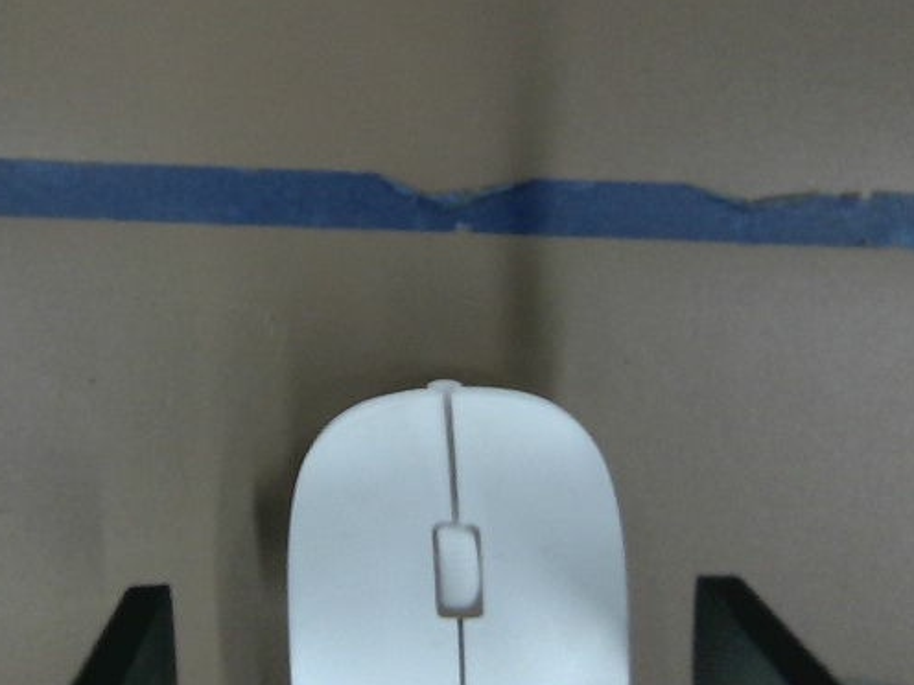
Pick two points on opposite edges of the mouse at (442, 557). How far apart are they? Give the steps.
Actual span ~ 5.6 cm
Edge pixels: (288, 557), (623, 557)
Span in pixels = 623 - 288 = 335 px
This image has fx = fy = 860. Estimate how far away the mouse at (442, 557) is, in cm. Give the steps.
Depth = focal length * actual span / span in pixels = 860 * 5.6 / 335 = 14.4 cm
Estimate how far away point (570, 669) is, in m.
0.143
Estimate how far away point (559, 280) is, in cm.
15.3
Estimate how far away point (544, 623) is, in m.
0.142
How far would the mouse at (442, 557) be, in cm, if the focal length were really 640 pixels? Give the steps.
Depth = focal length * actual span / span in pixels = 640 * 5.6 / 335 = 10.7 cm
